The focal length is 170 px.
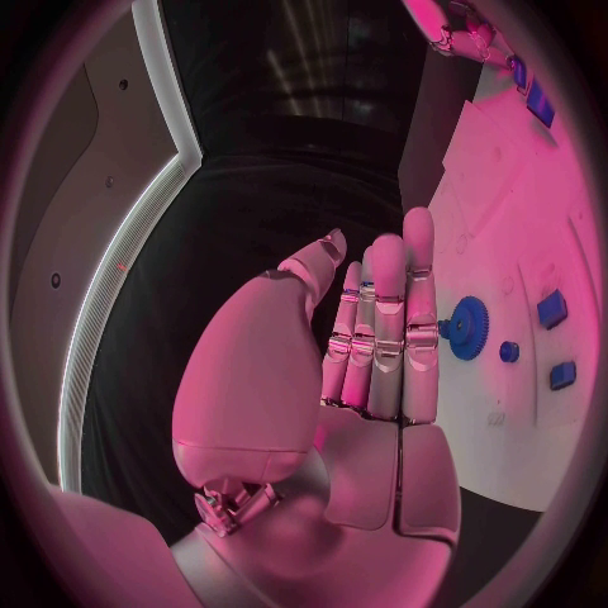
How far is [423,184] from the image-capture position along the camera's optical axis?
0.33 m

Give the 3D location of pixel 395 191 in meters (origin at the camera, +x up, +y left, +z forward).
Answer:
(0.535, -0.536, 0.848)

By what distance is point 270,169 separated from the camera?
0.97 m

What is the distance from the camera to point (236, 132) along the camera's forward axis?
976 millimetres

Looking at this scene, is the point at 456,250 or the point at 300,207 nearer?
the point at 456,250

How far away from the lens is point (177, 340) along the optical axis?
2.098 ft

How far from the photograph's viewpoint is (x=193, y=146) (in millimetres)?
993

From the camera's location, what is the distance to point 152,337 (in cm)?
64.2

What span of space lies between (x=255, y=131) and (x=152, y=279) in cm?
105.1

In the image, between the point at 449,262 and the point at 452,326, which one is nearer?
the point at 452,326

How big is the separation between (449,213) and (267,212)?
0.80 m

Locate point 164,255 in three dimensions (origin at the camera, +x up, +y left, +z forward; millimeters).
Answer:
(236, 853, 803)

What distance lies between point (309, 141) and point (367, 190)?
503mm

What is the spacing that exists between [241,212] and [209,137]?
2.699 ft

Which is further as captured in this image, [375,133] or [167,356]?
[375,133]

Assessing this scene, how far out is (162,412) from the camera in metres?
0.54

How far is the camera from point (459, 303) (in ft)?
0.51
